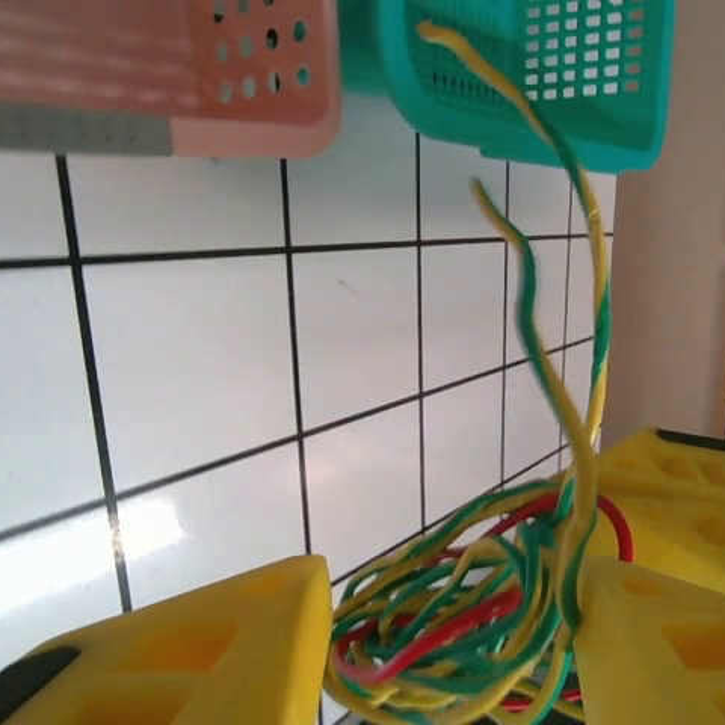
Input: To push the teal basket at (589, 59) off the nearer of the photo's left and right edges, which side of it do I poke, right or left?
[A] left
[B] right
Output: A
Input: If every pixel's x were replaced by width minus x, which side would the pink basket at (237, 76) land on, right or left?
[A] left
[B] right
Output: B
